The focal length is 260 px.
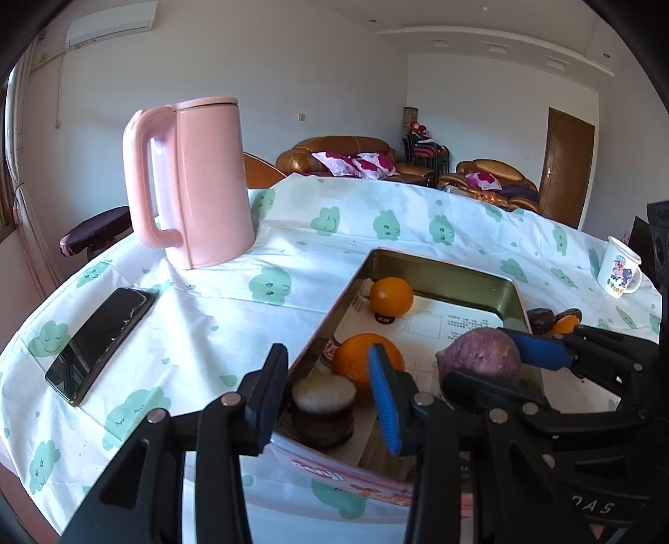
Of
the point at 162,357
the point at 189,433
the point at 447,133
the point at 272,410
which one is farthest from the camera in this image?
the point at 447,133

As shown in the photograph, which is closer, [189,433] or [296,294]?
[189,433]

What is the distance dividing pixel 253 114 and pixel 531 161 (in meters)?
4.054

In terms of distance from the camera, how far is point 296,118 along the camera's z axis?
8.009ft

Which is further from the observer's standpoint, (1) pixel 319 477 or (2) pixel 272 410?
(1) pixel 319 477

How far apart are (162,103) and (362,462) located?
8.181 ft

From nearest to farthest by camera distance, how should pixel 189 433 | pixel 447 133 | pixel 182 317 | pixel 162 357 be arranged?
pixel 189 433
pixel 162 357
pixel 182 317
pixel 447 133

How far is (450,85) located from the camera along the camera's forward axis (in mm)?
2991

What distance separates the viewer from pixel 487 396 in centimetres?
8.9

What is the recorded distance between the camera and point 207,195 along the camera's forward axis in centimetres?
27.3

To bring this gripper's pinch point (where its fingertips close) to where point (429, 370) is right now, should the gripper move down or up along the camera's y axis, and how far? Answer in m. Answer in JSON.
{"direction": "down", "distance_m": 0.030}

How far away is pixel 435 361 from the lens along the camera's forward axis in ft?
0.606

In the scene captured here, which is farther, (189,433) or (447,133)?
(447,133)

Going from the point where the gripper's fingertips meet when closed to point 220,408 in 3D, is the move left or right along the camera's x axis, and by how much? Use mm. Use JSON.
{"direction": "left", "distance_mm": 34}

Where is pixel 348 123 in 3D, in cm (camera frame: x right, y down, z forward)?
(28.6, -223.2, 299.6)

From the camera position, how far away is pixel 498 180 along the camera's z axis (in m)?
2.928

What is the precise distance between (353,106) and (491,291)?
370.2 centimetres

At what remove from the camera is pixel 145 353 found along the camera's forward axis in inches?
7.06

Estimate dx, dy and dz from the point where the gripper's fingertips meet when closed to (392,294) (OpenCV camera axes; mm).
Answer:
(56, -28, 83)

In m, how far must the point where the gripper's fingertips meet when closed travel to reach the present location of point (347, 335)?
0.073

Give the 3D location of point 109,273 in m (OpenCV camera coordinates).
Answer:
(-0.288, -0.016, 0.246)

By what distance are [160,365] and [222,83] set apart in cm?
260.7

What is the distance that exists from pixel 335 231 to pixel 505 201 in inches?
126.27

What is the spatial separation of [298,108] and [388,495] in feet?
10.337

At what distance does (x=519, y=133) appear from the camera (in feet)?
8.671

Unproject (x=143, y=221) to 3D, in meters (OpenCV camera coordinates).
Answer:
(-0.192, -0.068, 0.211)

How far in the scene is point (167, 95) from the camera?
1375 millimetres
